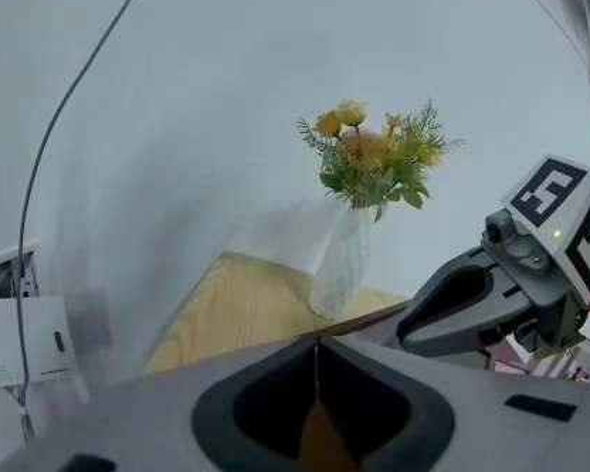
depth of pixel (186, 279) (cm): 44.9
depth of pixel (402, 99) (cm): 38.5
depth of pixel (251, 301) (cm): 30.7
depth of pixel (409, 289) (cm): 49.6
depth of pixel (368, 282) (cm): 48.5
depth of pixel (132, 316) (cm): 46.4
